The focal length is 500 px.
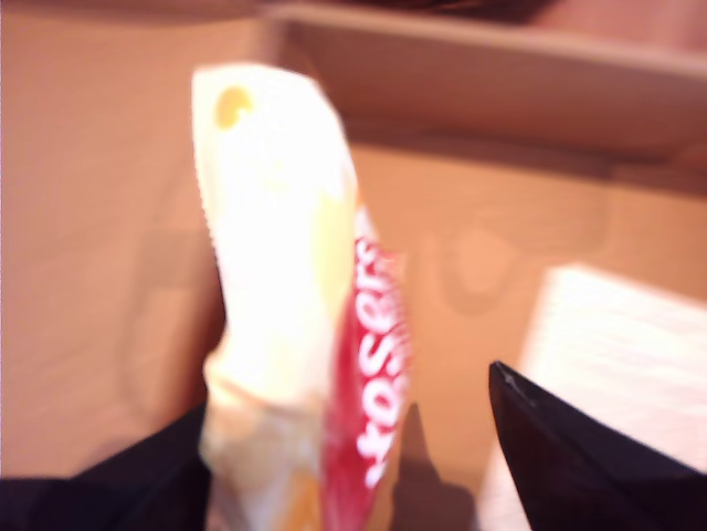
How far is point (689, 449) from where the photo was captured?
0.194m

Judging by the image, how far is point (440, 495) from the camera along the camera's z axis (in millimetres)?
199

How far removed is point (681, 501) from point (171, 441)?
81 mm

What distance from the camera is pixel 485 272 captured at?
0.217 meters

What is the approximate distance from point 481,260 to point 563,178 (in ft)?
0.159

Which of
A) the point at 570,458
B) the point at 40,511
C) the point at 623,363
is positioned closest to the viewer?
the point at 40,511

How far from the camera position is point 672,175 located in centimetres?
21.3

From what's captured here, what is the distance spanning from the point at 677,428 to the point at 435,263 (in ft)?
0.373

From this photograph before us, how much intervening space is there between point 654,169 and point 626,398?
9.7cm

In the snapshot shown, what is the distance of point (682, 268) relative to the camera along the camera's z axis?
0.681 feet

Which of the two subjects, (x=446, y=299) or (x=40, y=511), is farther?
(x=446, y=299)

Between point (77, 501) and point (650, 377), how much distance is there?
0.205 metres

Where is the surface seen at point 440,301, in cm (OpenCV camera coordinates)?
(3.4, 1.3, 21.5)

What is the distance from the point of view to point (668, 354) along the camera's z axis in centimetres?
20.2

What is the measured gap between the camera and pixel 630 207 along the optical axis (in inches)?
8.31

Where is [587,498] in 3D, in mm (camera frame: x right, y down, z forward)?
(38, 38, 85)

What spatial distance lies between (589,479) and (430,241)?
0.143 m

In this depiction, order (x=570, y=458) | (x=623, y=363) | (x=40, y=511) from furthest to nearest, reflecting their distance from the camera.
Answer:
1. (x=623, y=363)
2. (x=570, y=458)
3. (x=40, y=511)

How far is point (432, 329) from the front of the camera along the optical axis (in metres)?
0.212

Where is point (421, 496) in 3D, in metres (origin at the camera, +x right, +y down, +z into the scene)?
(0.024, 0.089, 0.199)

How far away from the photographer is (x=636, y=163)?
0.214 meters

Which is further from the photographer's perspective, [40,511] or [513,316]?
[513,316]

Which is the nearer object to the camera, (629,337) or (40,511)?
(40,511)
